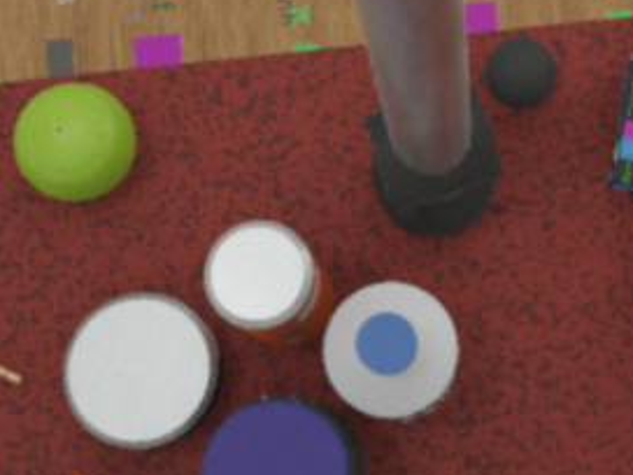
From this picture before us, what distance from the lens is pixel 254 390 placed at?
2.694 feet

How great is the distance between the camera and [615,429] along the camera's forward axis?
79.7cm

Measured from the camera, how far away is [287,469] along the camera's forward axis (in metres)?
0.71

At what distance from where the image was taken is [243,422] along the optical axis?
71.1cm

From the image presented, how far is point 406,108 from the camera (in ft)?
2.00

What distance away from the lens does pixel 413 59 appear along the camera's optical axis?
1.794 ft

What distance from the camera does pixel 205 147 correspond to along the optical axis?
84.5 centimetres

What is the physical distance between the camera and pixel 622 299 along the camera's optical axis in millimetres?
807

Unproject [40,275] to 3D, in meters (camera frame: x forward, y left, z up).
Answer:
(0.843, 0.159, -0.022)

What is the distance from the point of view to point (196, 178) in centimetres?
84.3
